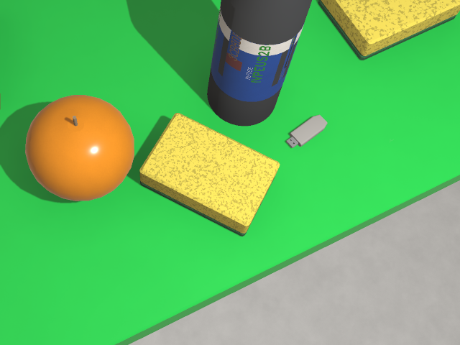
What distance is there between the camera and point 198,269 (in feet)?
1.583

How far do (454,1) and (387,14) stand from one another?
6.9cm

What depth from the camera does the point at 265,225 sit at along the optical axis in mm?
504

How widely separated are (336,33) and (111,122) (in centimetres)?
24.7

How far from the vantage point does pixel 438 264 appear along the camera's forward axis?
1.479 meters

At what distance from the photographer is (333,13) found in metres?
0.585

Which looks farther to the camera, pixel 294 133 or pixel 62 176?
pixel 294 133

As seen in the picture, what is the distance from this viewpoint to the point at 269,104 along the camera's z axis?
1.702 ft

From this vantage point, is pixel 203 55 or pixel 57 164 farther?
pixel 203 55

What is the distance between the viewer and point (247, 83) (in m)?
0.478

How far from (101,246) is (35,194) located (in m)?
0.066

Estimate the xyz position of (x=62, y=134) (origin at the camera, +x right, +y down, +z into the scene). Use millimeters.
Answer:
(-115, -26, 438)

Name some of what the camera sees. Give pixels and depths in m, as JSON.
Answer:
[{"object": "plug", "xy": [307, 131], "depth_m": 0.537}]

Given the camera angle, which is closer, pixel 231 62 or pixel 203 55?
pixel 231 62

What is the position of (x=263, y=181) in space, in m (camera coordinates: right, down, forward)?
(0.026, 0.007, 0.489)

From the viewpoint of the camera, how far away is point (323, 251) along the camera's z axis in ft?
4.791

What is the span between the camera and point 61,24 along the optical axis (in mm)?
559

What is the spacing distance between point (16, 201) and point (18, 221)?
1.6 centimetres
